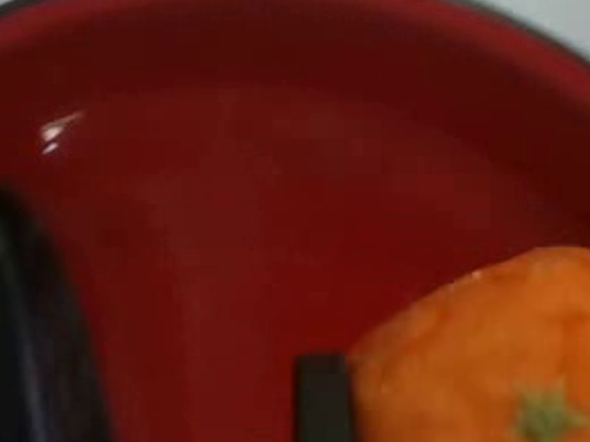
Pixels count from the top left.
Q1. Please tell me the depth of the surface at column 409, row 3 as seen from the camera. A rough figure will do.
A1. 27 centimetres.

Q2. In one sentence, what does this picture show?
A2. A close-up view of a shiny red dish with a rounded orange item that has a green patch at the lower right, and dark gripper parts at the left and bottom edges.

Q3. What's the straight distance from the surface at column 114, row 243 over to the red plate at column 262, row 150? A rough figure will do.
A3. 4 centimetres.

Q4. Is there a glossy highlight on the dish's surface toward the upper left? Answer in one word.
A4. Yes

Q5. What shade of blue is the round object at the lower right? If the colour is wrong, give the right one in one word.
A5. Orange

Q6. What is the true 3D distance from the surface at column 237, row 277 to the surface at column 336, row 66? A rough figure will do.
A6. 5 centimetres.

